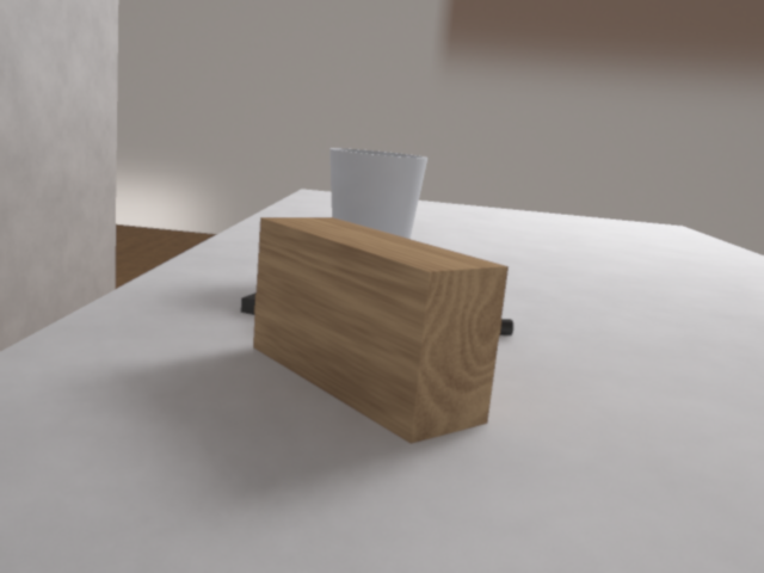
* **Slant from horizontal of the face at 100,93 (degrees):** 90
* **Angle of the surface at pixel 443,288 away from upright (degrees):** 0
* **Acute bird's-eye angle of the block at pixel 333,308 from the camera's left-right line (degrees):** 52
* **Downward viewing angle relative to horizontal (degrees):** 13
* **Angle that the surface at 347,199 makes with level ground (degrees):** 84
